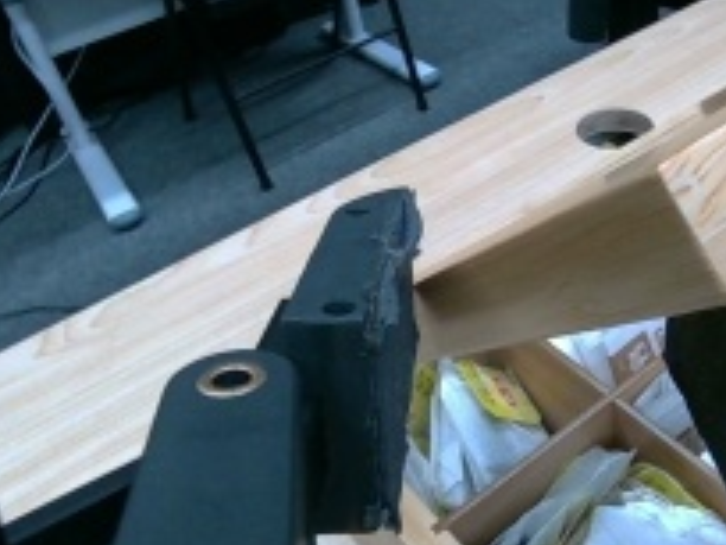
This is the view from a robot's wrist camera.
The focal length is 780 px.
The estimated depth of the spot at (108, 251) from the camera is 1.70 m.
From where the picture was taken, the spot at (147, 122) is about 2.11 m away.
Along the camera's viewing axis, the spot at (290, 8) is 2.34 m out.
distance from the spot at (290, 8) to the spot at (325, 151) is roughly 0.72 m
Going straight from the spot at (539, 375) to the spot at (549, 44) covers 1.92 m.
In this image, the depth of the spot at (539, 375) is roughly 0.26 m.
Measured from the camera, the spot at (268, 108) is 2.04 m away.
